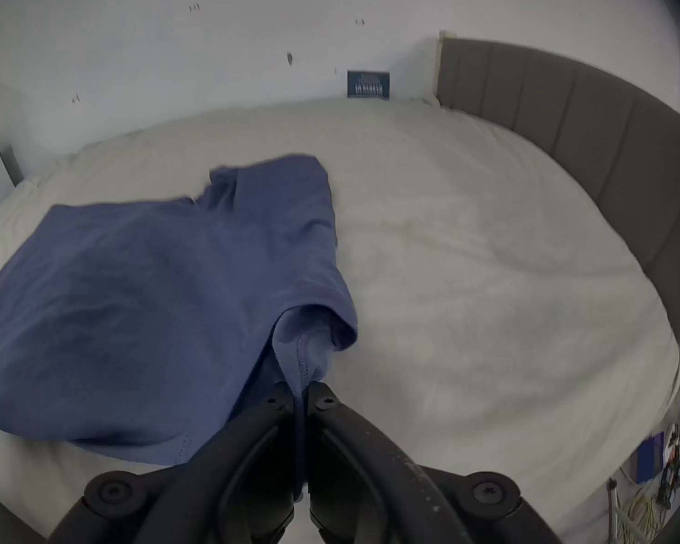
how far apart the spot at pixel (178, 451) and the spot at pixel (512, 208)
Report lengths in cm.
roughly 45.8 cm
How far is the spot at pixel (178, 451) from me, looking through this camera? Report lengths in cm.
roughly 12.3 cm
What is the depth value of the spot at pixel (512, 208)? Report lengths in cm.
roughly 32.2 cm
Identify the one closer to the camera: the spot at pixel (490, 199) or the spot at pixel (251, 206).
the spot at pixel (251, 206)
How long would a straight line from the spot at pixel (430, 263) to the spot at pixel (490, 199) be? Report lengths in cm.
roughly 18.5 cm
